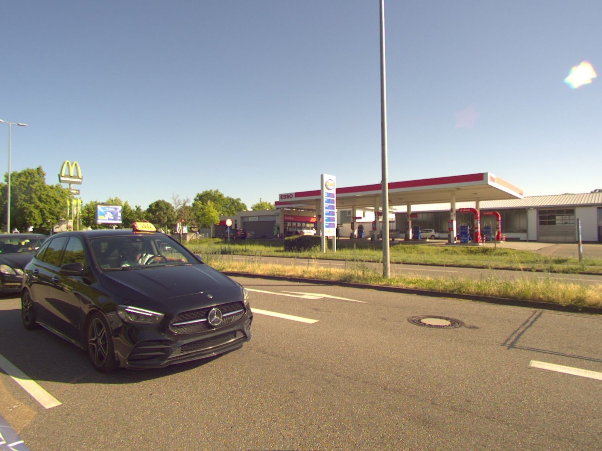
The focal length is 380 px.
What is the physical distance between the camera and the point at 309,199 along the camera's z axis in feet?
141

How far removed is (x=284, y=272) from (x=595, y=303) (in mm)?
7329

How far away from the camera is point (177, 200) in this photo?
45.9 metres

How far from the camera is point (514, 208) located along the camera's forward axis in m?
50.7

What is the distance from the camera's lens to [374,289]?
933cm

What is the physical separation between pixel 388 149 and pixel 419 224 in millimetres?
39469

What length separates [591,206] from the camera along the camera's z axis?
46.2 meters

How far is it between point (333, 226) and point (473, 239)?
783 inches

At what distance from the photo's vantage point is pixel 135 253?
5718mm

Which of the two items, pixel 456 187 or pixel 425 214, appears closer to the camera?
pixel 456 187

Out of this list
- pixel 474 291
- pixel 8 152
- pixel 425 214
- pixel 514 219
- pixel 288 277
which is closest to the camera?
pixel 474 291

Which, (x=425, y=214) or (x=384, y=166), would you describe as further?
(x=425, y=214)

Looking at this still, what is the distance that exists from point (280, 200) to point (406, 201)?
15.5m

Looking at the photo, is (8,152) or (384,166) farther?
(8,152)

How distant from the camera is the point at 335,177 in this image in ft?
108

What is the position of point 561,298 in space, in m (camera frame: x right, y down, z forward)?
(4.85, 1.32, 7.24)

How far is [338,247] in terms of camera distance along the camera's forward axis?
36.0 m

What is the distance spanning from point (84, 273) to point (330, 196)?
2839 centimetres

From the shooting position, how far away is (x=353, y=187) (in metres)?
39.3

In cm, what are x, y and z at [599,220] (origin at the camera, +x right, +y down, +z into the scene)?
(3507, -61, 4590)

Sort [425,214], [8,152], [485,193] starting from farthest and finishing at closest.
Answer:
[425,214] → [485,193] → [8,152]

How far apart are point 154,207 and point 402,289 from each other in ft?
228

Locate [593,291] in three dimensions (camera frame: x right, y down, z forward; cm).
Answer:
(542, 119, 725)
